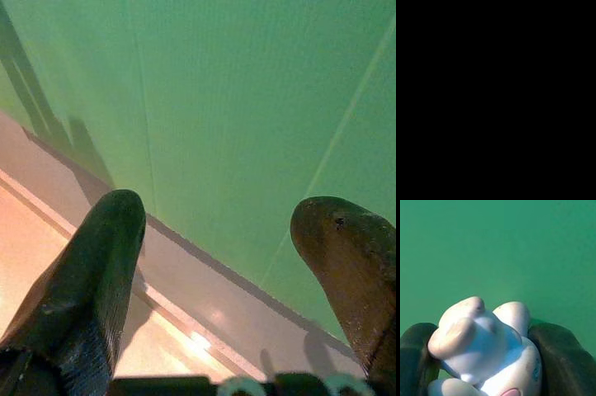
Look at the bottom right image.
1. Next: depth of point (434, 215) minus depth of point (413, 357).
Something like 2.5 cm.
2. I want to know how far point (455, 309) is from the little white toy at (483, 372).
Straight line: 2.0 cm.
3. Estimate how far from the lens the little white toy at (483, 372) is.
The little white toy at (483, 372) sits about 7.7 cm away.
4. Please report the distance between the lens and point (490, 297).
It's roughly 10.6 cm from the lens.
5. depth of point (564, 240)
Around 9.6 cm.
